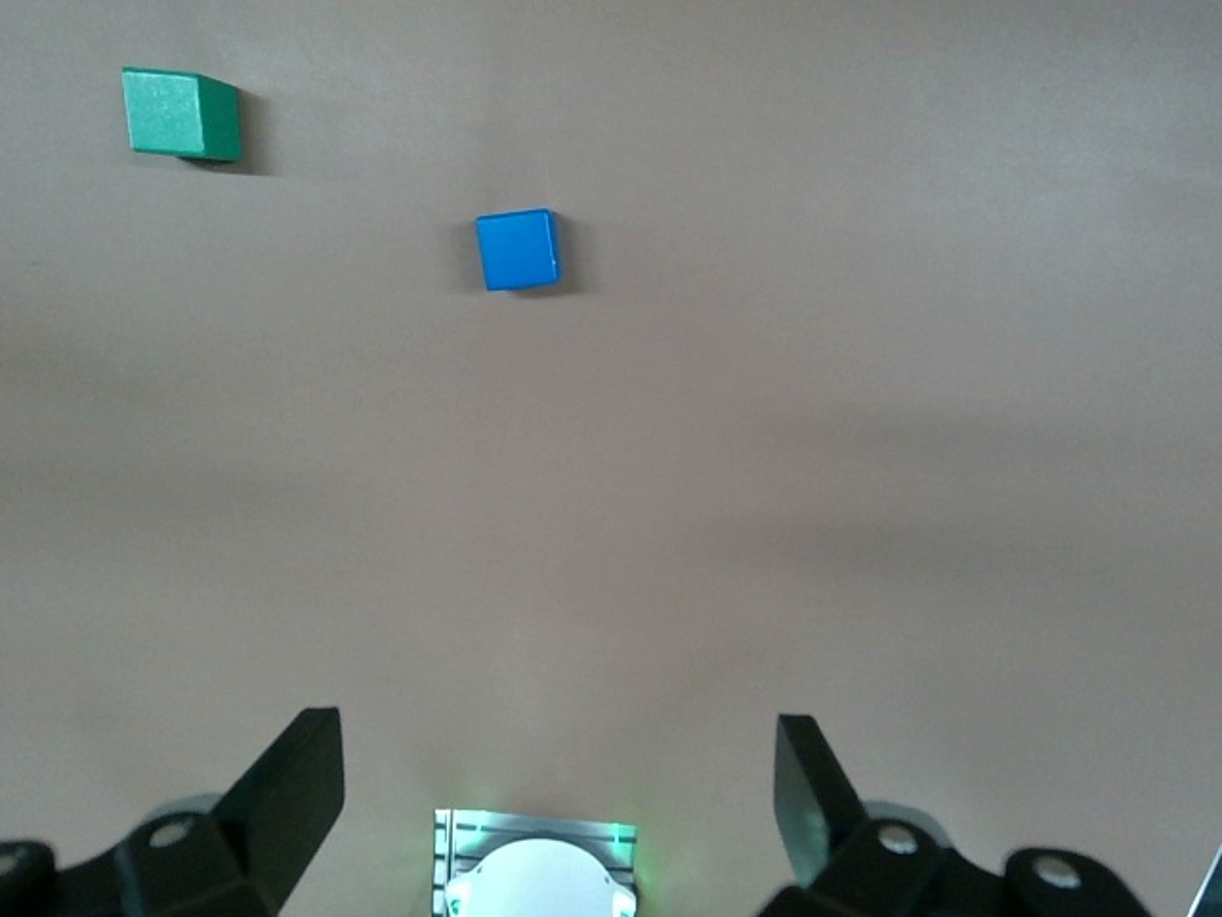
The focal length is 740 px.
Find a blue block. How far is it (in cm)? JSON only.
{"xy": [520, 253], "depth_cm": 49.8}
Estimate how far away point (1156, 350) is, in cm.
56.8
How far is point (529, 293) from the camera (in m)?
0.56
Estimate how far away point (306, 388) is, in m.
0.58
